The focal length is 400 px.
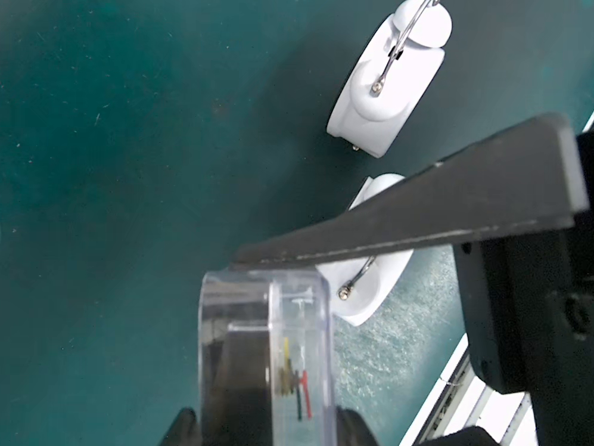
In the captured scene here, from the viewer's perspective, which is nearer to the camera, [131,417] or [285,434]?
[285,434]

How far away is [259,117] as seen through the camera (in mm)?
320

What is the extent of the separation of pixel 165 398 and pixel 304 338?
229 millimetres

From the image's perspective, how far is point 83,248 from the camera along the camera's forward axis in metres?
0.29

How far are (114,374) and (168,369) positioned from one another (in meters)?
0.04

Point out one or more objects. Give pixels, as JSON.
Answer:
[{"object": "clear-cased square clock", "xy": [299, 331]}]

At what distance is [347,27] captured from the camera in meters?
0.34

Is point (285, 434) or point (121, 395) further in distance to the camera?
point (121, 395)

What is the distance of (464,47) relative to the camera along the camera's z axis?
1.174 ft

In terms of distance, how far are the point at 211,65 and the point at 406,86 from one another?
160mm

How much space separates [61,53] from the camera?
299 mm

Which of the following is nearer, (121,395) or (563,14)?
(121,395)

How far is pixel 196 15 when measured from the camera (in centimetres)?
32.1

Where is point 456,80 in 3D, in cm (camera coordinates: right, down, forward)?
(13.7, -11.6, 35.3)

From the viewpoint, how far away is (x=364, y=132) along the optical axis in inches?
10.50

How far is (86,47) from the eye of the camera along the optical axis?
11.91 inches

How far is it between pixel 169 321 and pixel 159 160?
11.4cm

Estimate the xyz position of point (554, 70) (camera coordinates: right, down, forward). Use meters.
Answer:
(0.229, -0.129, 0.370)
